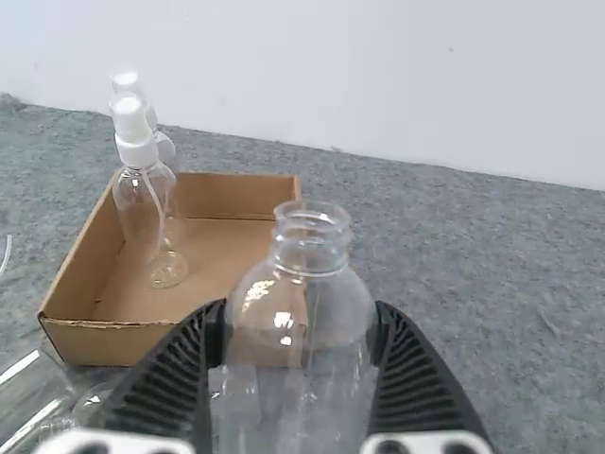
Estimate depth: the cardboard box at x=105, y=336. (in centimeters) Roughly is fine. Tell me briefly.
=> The distance between the lens and the cardboard box at x=105, y=336 is 25 centimeters.
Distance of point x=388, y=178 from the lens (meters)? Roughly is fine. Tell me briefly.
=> Measured from the camera, point x=388, y=178 is 0.48 meters away.
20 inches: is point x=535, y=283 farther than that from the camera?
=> No.
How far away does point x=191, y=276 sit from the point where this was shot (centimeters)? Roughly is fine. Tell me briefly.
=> Point x=191, y=276 appears at a camera distance of 34 centimeters.
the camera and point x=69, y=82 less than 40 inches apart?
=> Yes.
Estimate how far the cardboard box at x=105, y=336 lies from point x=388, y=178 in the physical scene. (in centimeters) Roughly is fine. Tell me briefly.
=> A string stretched from point x=388, y=178 to the cardboard box at x=105, y=336 would measure 33 centimeters.
